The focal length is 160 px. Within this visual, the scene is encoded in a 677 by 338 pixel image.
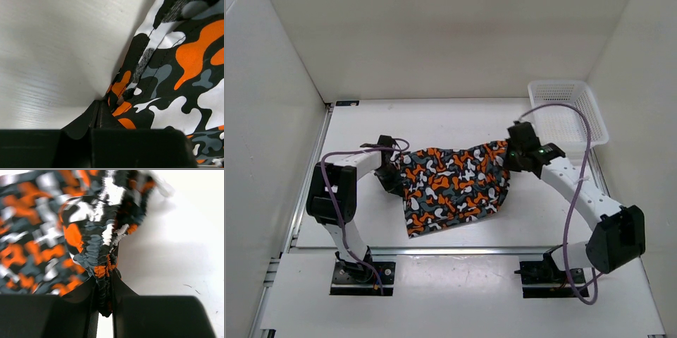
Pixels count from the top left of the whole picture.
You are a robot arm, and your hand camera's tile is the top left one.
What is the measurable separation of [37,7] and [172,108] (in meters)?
0.140

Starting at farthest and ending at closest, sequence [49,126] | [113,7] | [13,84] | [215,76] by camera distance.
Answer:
[49,126], [215,76], [13,84], [113,7]

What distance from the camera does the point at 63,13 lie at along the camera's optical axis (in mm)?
78

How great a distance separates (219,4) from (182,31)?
22 mm

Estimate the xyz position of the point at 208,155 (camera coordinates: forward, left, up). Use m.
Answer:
(0.225, -0.139, -0.103)

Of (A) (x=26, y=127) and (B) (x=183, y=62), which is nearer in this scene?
(B) (x=183, y=62)

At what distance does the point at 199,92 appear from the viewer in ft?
0.481

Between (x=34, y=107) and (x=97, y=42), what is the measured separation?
8.4 centimetres

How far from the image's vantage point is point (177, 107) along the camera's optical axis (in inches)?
6.14

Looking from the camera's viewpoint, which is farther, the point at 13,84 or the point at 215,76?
the point at 215,76

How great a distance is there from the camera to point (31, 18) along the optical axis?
7.7cm

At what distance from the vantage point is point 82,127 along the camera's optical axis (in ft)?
0.264

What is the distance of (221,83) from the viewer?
5.53 inches

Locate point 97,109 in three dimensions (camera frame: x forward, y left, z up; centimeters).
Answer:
(11.5, 1.1, -1.9)

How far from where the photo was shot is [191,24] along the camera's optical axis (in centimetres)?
9.8

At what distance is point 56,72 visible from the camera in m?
0.106

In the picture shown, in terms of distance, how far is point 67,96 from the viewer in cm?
12.7

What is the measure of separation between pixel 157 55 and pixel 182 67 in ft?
0.085

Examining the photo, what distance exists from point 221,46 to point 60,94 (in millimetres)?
123

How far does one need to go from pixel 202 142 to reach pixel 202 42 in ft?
0.522

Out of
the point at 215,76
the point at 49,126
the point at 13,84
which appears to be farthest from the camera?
the point at 49,126

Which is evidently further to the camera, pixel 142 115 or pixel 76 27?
pixel 142 115

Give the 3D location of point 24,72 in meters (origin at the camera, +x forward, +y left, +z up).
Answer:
(0.101, 0.059, 0.008)
